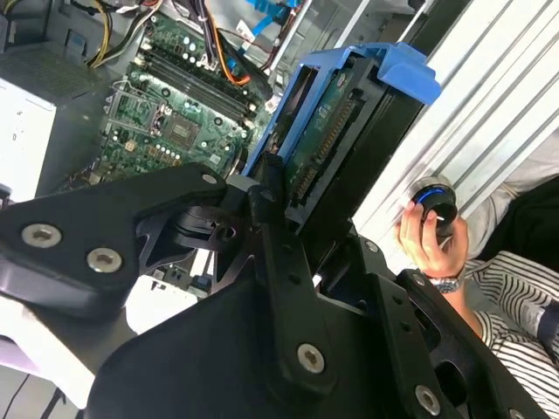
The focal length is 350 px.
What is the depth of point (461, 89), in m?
0.46
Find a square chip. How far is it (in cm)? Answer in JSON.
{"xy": [181, 130], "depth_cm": 47.0}
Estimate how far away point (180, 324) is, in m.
0.07
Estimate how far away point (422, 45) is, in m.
0.27
